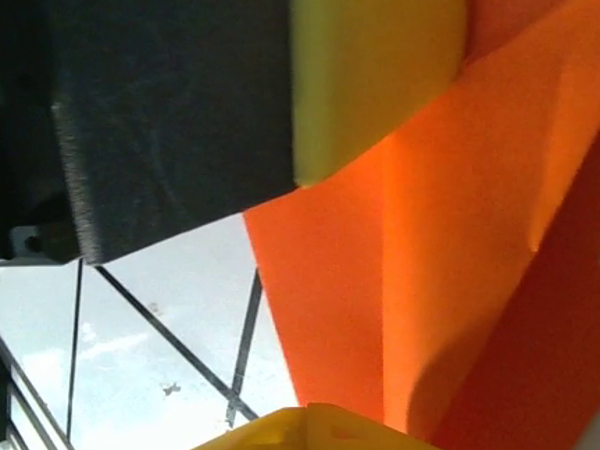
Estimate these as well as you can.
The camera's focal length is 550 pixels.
range the surface at column 113, row 347 to the surface at column 568, row 45 (centimetres): 18.1
depth of the surface at column 568, row 45 (centimetres): 8.3
range to the surface at column 218, row 400 (centimetres): 15.9
the surface at column 377, row 153 or the surface at column 63, row 125 farther away: surface at column 377, row 153
lens-to-surface at column 152, row 221 distance (centimetres): 7.9
nearer item, the surface at column 420, row 411 vs the surface at column 113, row 347: surface at column 420, row 411
